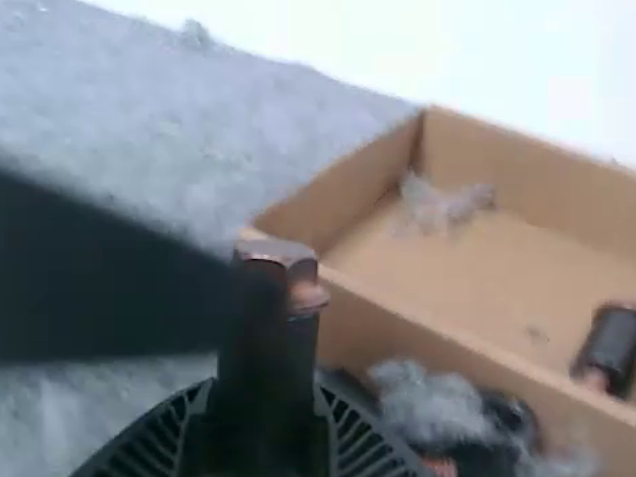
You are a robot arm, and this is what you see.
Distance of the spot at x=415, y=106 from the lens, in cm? 43.8
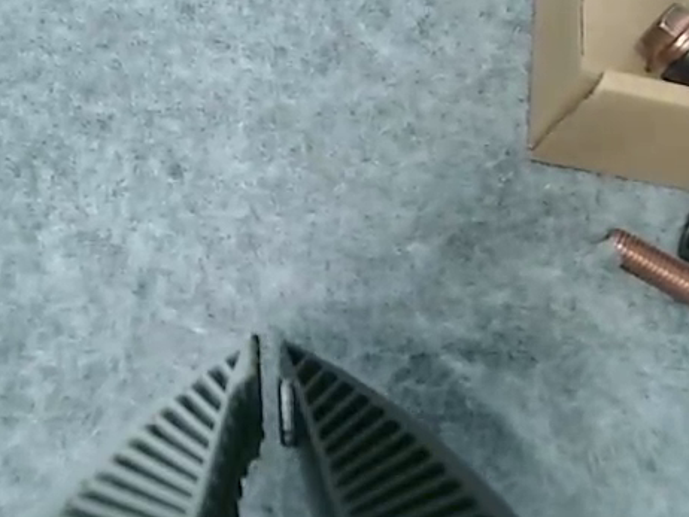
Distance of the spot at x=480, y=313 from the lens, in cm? 16.6
